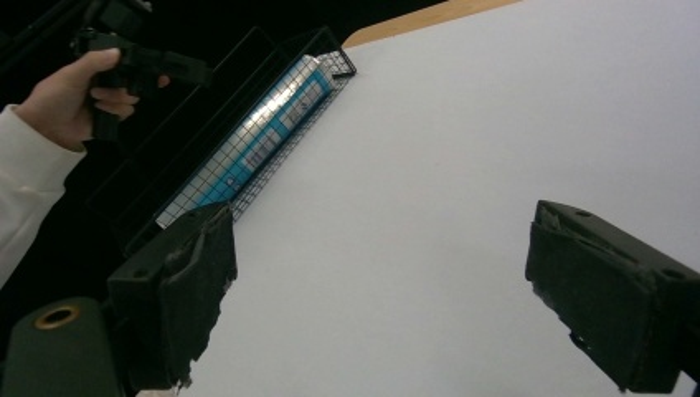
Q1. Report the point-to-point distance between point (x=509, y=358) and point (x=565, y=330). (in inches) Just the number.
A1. 1.2

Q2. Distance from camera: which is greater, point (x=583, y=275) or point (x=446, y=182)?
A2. point (x=446, y=182)

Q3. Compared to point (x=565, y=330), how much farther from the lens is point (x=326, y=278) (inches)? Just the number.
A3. 4.6

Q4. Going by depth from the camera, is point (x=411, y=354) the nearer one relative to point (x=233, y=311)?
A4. yes

